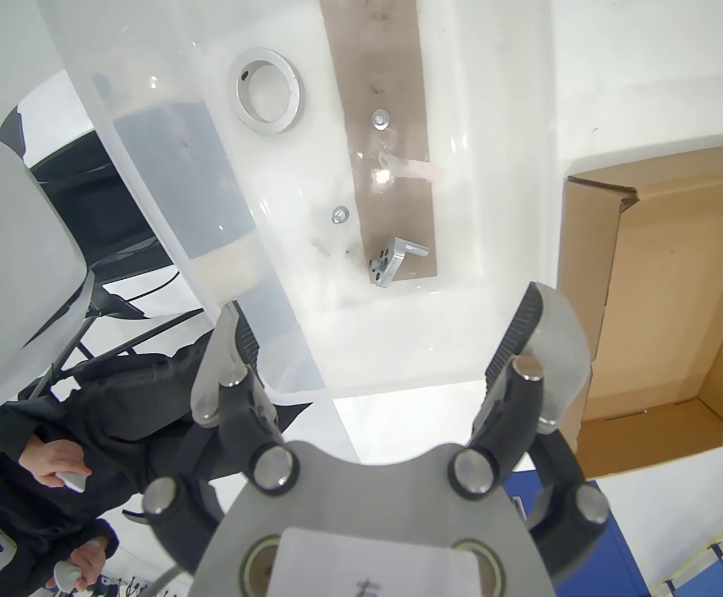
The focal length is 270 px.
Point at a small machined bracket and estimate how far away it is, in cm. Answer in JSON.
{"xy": [392, 261], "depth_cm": 21.9}
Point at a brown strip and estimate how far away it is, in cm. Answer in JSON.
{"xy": [390, 141], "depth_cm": 19.8}
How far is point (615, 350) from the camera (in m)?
0.28
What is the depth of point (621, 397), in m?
0.32
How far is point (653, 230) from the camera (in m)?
0.22
